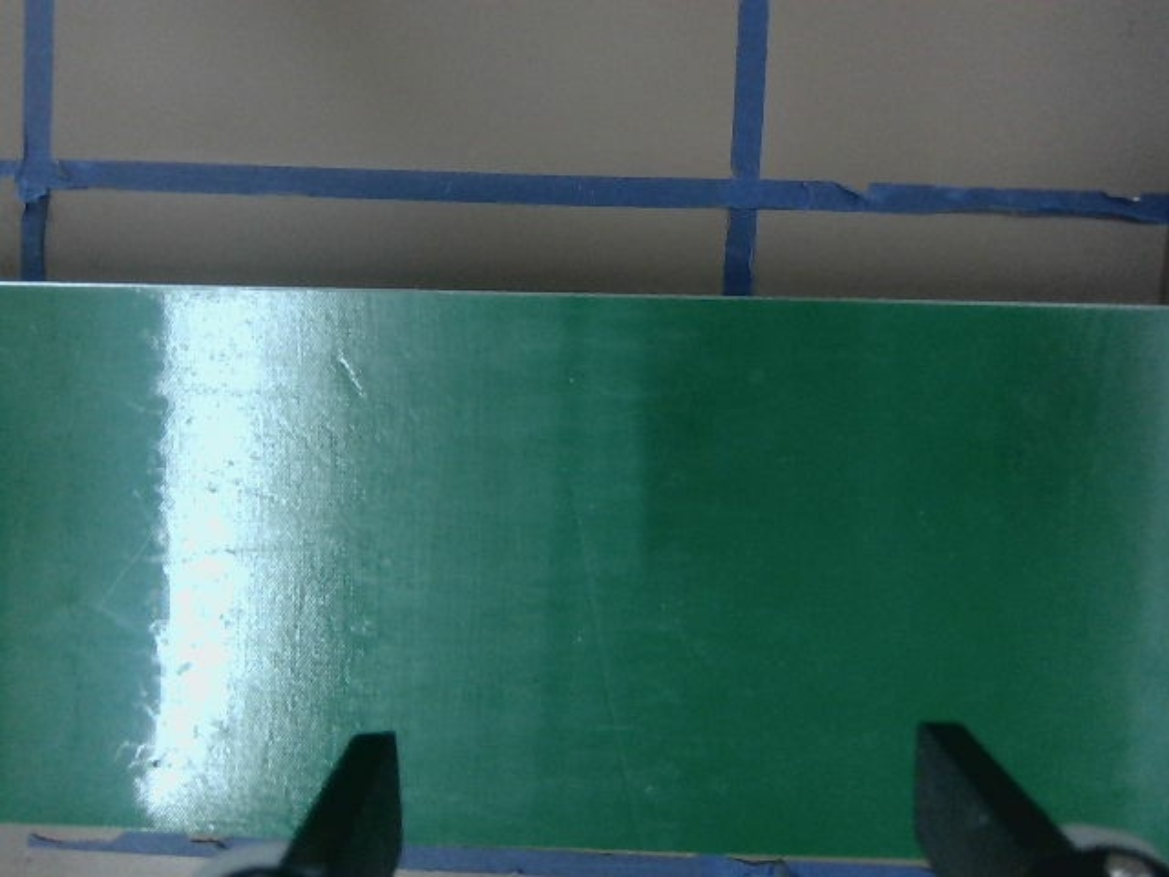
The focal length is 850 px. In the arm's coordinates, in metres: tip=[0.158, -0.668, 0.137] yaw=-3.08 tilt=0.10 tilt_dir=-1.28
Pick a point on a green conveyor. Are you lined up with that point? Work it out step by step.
Green conveyor: pixel (654, 561)
Where the gripper would land: (639, 647)
Offset right in the picture ≈ 0.004 m
Offset up in the picture ≈ 0.024 m
Picture right, in the arm's axes = (cos(yaw), sin(yaw)) = (cos(-3.08), sin(-3.08)) = (-0.998, -0.062)
Picture up, in the arm's axes = (-sin(yaw), cos(yaw)) = (0.062, -0.998)
Move = offset right × picture right + offset up × picture up = 0.004 × (-0.998, -0.062) + 0.024 × (0.062, -0.998) = (-0.003, -0.024) m
Target = tip + move = (0.158, -0.668) + (-0.003, -0.024) = (0.155, -0.692) m
Length of the move = √((-0.003)² + (-0.024)²) = 0.024 m
Lined up (within 0.02 m)? 0.024 ≥ 0.02, so no
